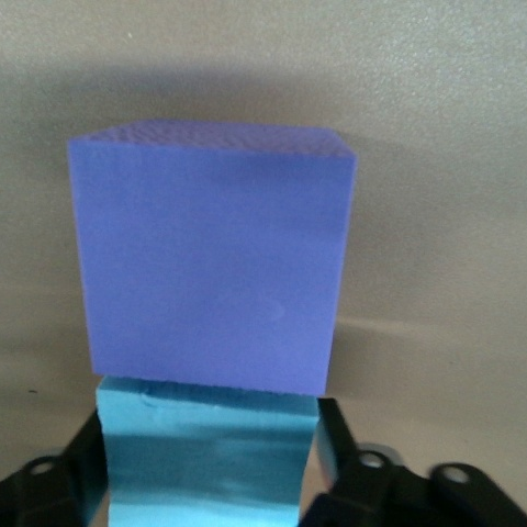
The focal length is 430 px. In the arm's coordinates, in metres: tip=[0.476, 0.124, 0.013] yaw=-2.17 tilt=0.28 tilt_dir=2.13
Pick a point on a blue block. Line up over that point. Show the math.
Blue block: at (202, 456)
Going straight down, the gripper lands at: (219, 419)
Offset right in the picture ≈ 0.001 m
Offset up in the picture ≈ 0.018 m (measured parallel to the ground, though from here the point appears below the landing spot)
Picture right, in the arm's axes = (cos(yaw), sin(yaw)) = (cos(-2.17), sin(-2.17)) = (-0.564, -0.826)
Picture up, in the arm's axes = (-sin(yaw), cos(yaw)) = (0.826, -0.564)
Move = offset right · picture right + offset up · picture up = 0.001 · (-0.564, -0.826) + 0.018 · (0.826, -0.564) = (0.014, -0.011) m
Goal = tip + move = (0.476, 0.124) + (0.014, -0.011) = (0.490, 0.113) m
Distance to move = √(0.014² + (-0.011)²) = 0.018 m
Lined up to begin with (within 0.02 m)? 0.018 < 0.02, so yes
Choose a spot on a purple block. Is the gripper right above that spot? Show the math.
Purple block: at (212, 224)
Going straight down, the gripper lands at: (219, 419)
Offset right in the picture ≈ 0.008 m
Offset up in the picture ≈ 0.091 m
Picture right, in the arm's axes = (cos(yaw), sin(yaw)) = (cos(-2.17), sin(-2.17)) = (-0.564, -0.826)
Picture up, in the arm's axes = (-sin(yaw), cos(yaw)) = (0.826, -0.564)
Move = offset right · picture right + offset up · picture up = 0.008 · (-0.564, -0.826) + 0.091 · (0.826, -0.564) = (0.071, -0.058) m
Goal = tip + move = (0.476, 0.124) + (0.071, -0.058) = (0.547, 0.066) m
Distance to move = √(0.071² + (-0.058)²) = 0.092 m
Lined up (within 0.02 m)? 0.092 ≥ 0.02, so no
